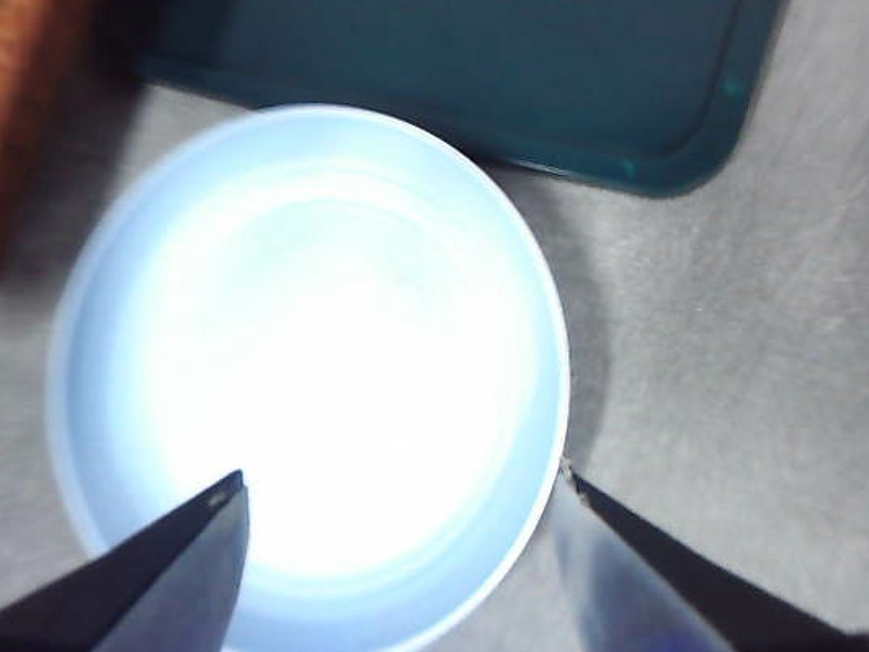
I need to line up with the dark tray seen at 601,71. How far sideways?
It comes to 7.2 centimeters to the right.
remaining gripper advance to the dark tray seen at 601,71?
Still 16.6 centimeters.
